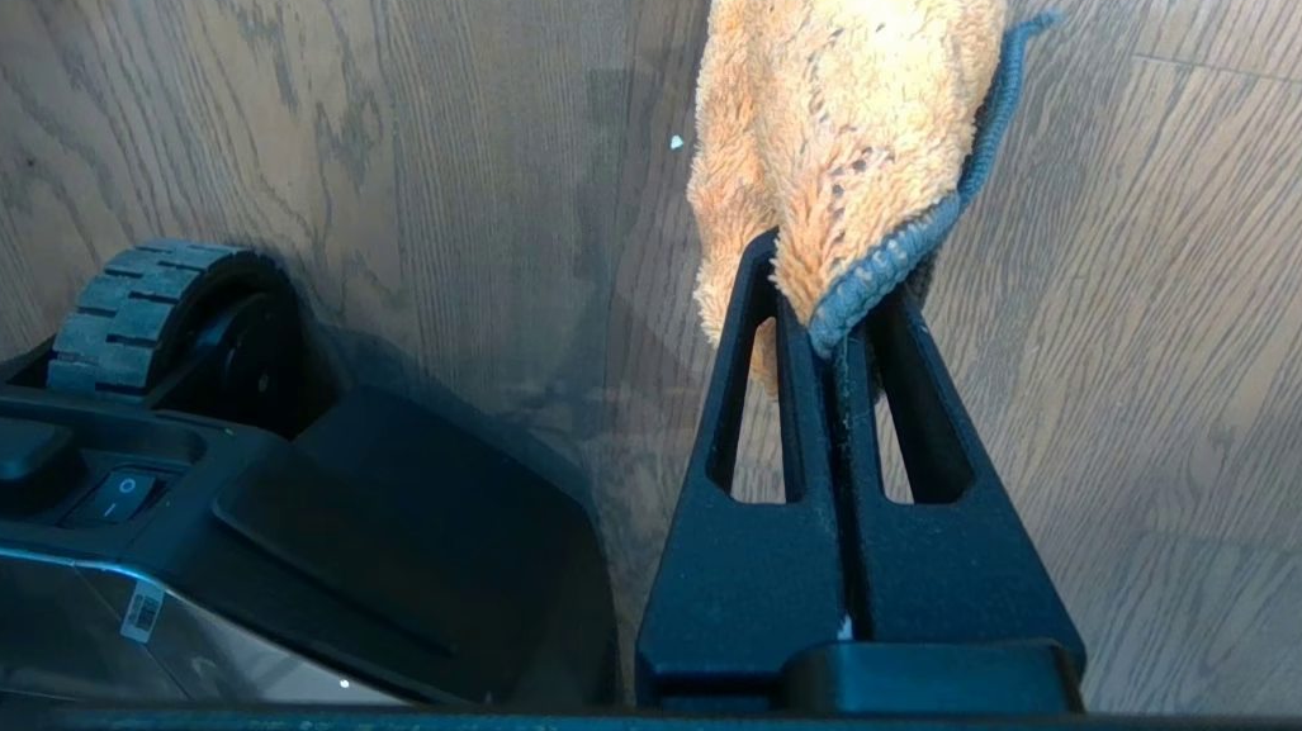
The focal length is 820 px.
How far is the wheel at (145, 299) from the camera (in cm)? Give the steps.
True span ≈ 6.3 cm
Opposite edges: (116, 255), (183, 357)
Apparent span = sqrt((183 - 116)^2 + (357 - 255)^2) = 122 px
Distance = focal length * true span / apparent span = 820 * 6.3 / 122 = 42.3 cm
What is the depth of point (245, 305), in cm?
46.3
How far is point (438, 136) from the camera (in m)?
0.458
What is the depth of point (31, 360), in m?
0.421
